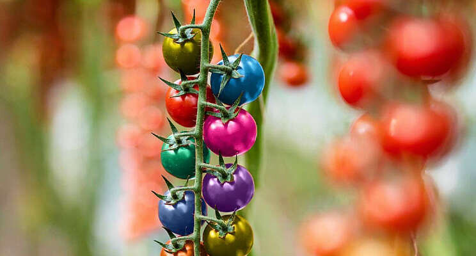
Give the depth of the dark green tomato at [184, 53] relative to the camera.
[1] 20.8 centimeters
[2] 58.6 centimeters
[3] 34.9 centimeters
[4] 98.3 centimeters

[3] 34.9 centimeters

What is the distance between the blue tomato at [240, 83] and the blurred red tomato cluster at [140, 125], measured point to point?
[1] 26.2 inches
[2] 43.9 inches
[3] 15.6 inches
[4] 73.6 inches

[3] 15.6 inches

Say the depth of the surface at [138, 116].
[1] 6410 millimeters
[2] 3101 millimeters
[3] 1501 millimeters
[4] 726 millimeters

[4] 726 millimeters

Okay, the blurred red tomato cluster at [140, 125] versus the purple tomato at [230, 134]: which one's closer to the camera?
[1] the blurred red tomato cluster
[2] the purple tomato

[2] the purple tomato

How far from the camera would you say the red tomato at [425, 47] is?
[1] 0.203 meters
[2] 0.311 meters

[2] 0.311 meters

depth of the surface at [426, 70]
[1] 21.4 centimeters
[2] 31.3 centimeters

[2] 31.3 centimeters

